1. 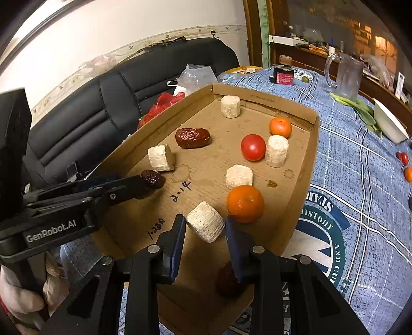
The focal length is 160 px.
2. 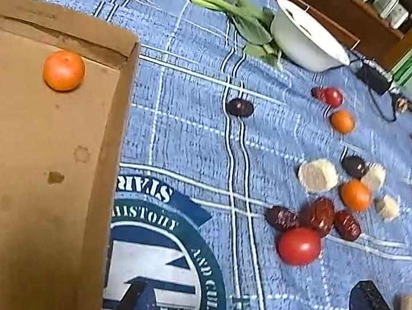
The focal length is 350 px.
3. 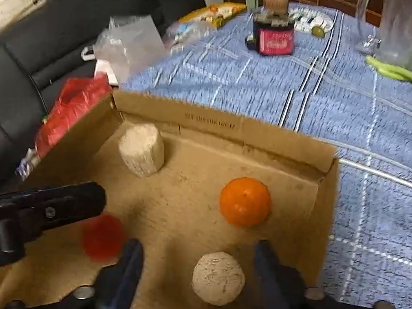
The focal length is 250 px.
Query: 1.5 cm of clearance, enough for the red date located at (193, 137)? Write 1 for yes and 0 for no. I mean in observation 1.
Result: 0
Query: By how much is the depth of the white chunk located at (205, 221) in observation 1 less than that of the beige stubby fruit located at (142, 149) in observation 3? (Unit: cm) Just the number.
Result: 6.5
